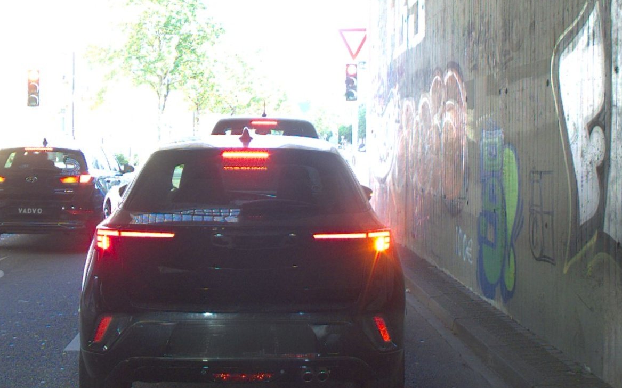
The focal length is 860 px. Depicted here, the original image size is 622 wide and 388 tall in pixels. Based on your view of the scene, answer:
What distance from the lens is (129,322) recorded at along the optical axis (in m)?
4.38

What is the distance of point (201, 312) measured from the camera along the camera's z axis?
167 inches

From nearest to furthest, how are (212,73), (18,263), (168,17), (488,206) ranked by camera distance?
1. (488,206)
2. (18,263)
3. (168,17)
4. (212,73)

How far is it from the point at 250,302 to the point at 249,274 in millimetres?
137

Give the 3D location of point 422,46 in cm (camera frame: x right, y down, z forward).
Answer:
(143, -182, 1103)

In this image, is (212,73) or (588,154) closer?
(588,154)

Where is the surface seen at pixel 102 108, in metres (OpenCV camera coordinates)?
(-15.55, -6.08, 63.33)

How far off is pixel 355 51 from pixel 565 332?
13959 millimetres

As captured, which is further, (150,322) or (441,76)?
(441,76)

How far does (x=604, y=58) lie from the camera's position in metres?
5.44

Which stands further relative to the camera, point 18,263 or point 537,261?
point 18,263

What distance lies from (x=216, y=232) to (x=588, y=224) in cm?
275

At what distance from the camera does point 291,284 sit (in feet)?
14.0

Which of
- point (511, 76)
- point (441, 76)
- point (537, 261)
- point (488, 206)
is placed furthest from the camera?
point (441, 76)

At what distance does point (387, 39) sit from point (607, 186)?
861cm

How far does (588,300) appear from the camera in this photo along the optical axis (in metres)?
5.78

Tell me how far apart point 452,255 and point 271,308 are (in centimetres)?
563

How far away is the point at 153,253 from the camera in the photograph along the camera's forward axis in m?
4.33

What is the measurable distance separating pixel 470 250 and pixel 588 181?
121 inches

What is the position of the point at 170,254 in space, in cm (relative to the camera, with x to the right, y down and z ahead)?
(-72, 29, 438)

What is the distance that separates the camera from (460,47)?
9084 millimetres

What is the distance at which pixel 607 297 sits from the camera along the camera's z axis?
18.0 feet

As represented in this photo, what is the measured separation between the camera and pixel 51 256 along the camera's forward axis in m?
11.1
